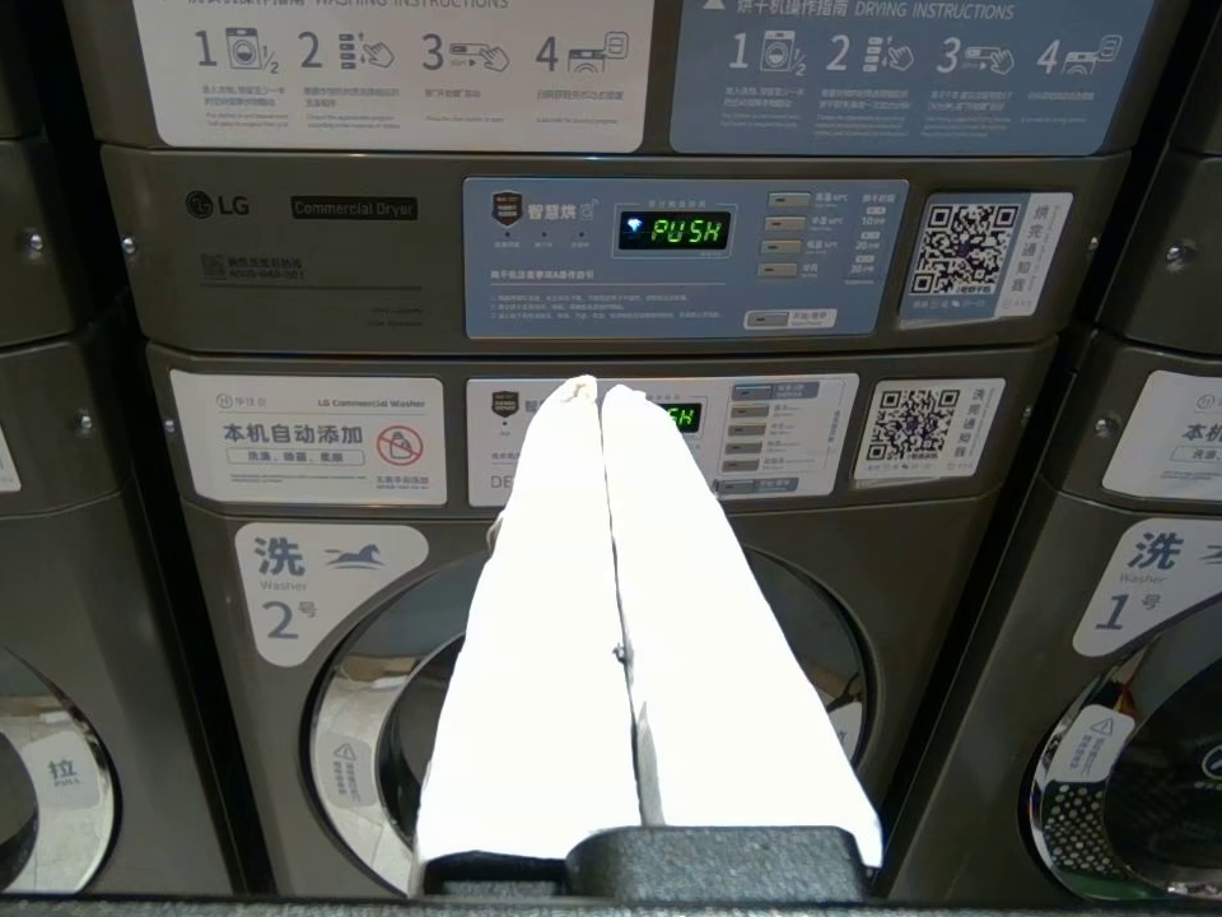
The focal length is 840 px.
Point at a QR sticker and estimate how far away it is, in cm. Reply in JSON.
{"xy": [965, 243], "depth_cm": 55.5}
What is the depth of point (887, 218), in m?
0.535
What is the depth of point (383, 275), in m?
0.534
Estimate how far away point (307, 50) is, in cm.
46.5
